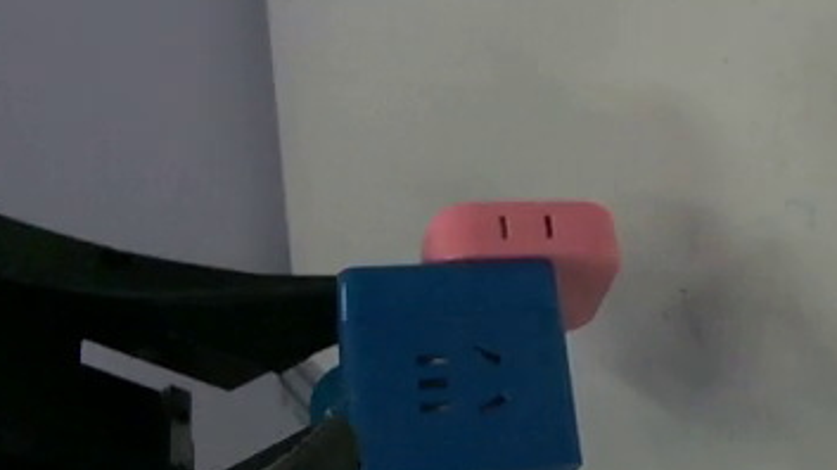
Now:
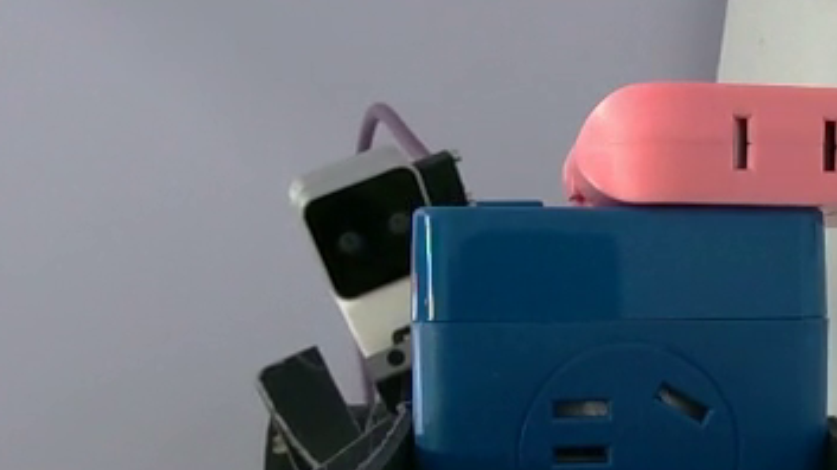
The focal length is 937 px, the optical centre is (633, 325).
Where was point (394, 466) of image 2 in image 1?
on the gripper
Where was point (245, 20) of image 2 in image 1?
out of view
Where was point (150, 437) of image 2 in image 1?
out of view
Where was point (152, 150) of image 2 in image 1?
out of view
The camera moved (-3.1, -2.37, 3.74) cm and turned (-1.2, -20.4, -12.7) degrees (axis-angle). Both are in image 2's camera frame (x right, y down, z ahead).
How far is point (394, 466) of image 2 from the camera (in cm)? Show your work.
Match in image 1: it moves with the camera, so can't triangulate
Depth by eye ≈ 12.3 cm
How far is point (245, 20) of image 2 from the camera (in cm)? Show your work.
Match in image 1: out of view, so can't triangulate
Depth by eye ≈ 63.7 cm
